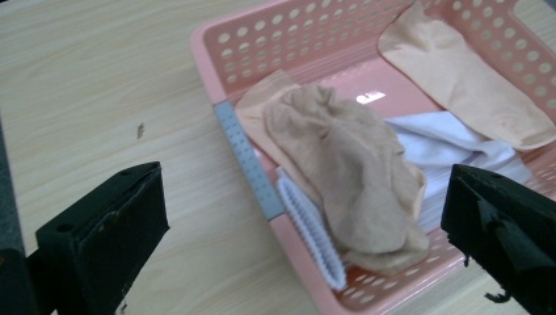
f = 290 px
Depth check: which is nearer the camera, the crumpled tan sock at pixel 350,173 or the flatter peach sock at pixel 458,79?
The crumpled tan sock.
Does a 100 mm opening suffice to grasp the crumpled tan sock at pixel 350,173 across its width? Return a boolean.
True
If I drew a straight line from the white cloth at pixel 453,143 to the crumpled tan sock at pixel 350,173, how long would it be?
Approx. 96 mm.
